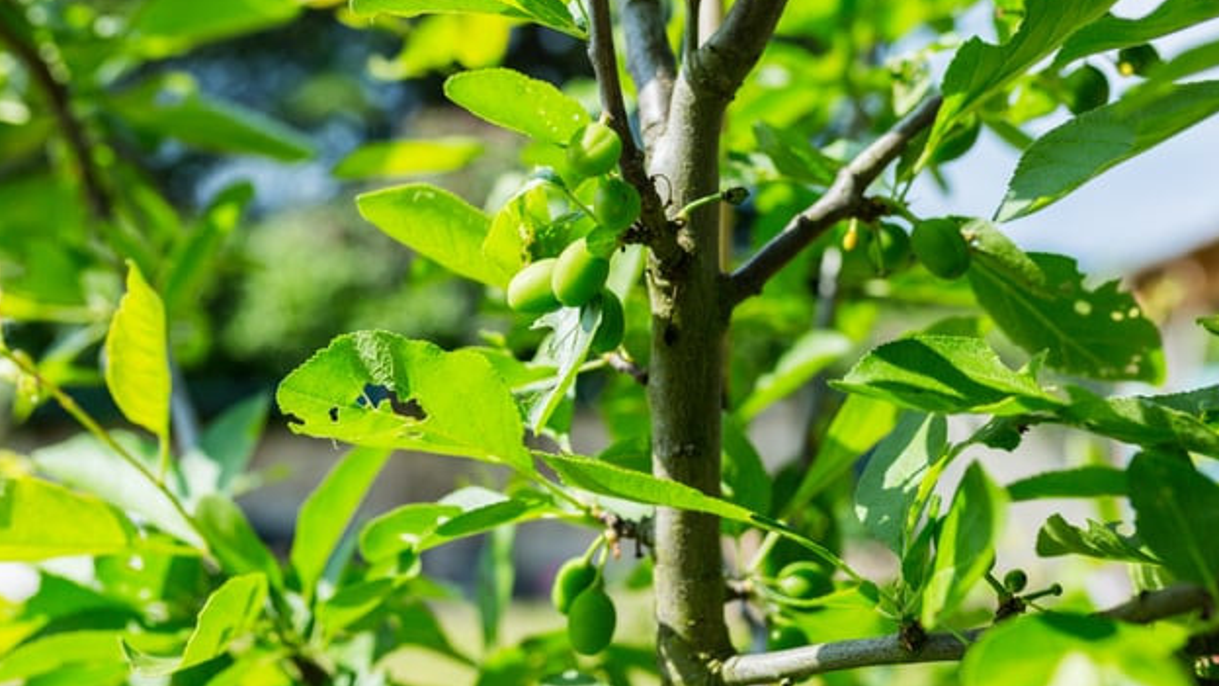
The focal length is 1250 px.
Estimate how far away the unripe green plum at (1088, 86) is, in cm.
53.4
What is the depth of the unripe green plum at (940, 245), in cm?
44.2
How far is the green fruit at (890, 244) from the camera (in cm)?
55.3
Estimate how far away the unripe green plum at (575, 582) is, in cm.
52.3
